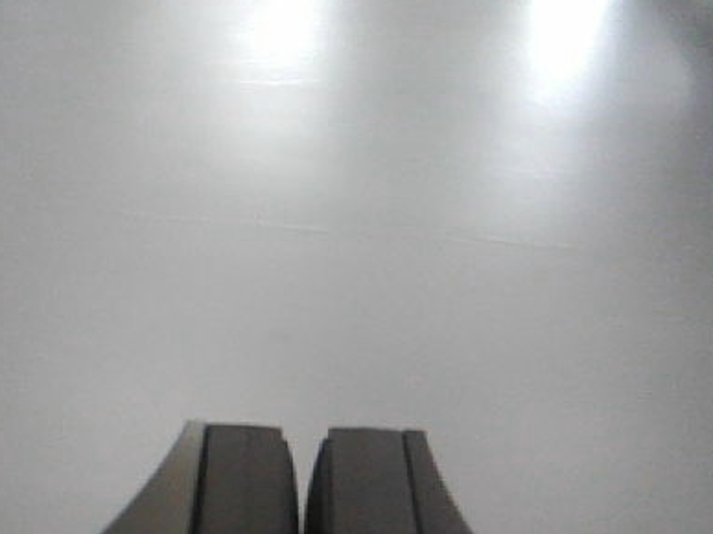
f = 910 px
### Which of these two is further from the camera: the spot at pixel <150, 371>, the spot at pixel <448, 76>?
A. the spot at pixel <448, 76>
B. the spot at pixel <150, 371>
A

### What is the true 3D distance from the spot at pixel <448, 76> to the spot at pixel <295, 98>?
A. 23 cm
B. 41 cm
B

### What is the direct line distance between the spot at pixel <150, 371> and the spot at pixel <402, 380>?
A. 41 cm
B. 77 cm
A

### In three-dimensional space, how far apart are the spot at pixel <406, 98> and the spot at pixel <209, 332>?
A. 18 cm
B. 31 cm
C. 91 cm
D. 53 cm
C

